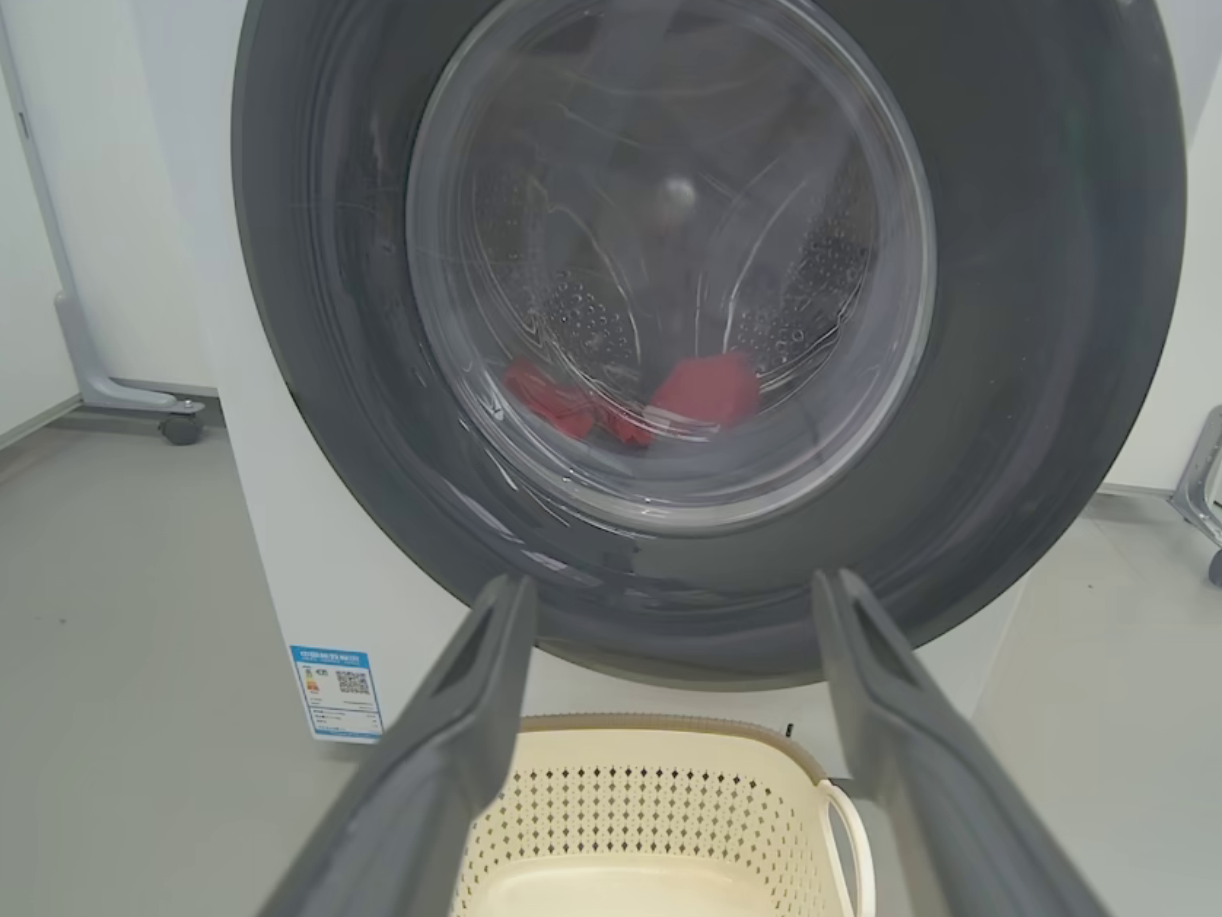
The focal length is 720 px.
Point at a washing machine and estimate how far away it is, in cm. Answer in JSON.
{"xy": [684, 235], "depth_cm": 46.2}
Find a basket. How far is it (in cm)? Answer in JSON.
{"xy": [652, 891], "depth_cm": 53.5}
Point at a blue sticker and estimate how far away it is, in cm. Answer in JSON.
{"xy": [334, 672], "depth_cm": 56.3}
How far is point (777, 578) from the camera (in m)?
0.450
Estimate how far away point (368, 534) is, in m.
0.497
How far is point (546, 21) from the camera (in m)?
0.374
